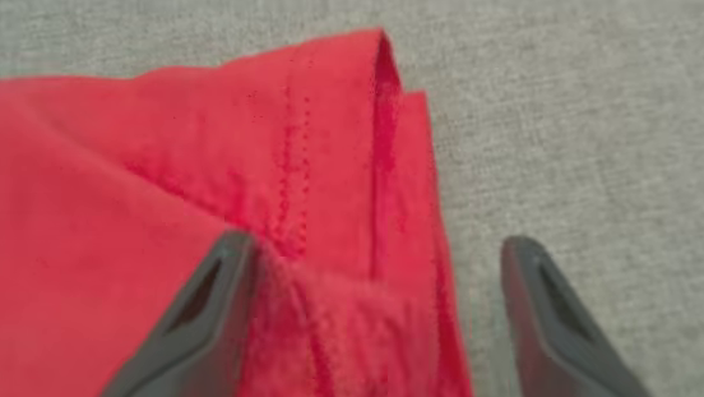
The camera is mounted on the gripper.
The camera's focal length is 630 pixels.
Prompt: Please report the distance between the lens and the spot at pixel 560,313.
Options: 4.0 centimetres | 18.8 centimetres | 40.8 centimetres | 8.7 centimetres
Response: 8.7 centimetres

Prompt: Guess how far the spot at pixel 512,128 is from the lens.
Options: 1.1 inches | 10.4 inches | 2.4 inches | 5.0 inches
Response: 5.0 inches

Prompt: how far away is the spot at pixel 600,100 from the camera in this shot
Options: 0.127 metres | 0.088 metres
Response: 0.127 metres

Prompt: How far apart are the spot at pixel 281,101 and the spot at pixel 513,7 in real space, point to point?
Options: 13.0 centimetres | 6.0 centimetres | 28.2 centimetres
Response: 6.0 centimetres

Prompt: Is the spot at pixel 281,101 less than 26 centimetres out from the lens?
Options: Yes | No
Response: Yes

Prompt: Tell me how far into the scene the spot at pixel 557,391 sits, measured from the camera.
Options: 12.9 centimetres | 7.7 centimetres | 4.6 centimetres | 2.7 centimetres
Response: 7.7 centimetres

